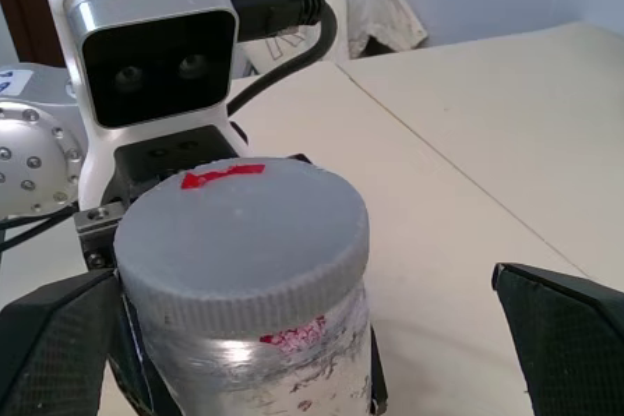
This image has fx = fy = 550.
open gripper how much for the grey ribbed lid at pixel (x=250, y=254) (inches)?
1.9 in.
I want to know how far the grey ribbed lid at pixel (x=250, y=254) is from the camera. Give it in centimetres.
10.0 cm.
